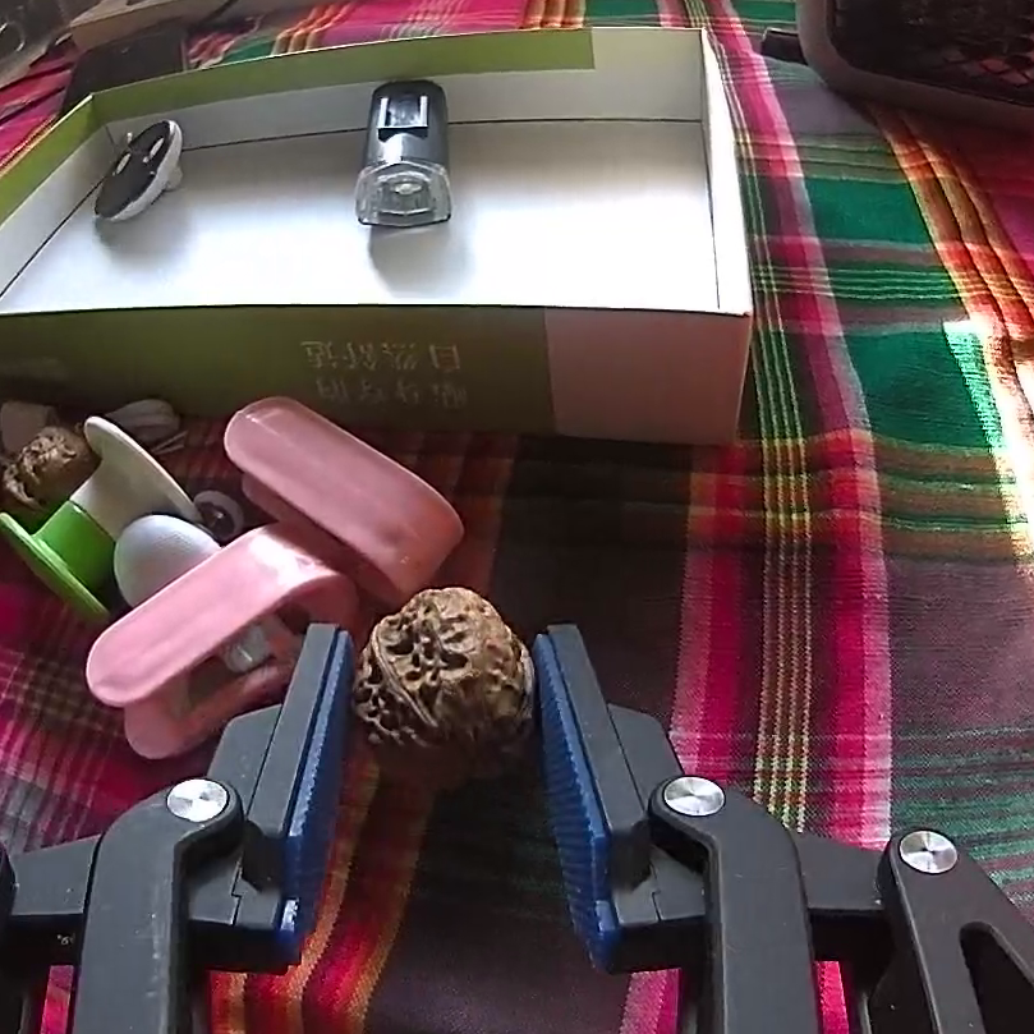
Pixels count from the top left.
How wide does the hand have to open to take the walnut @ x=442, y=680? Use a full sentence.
Width-wise, the walnut @ x=442, y=680 comes in at 1.0 in.
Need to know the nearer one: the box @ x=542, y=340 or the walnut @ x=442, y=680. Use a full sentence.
Looking at the box @ x=542, y=340 and the walnut @ x=442, y=680, the camera sits closer to the walnut.
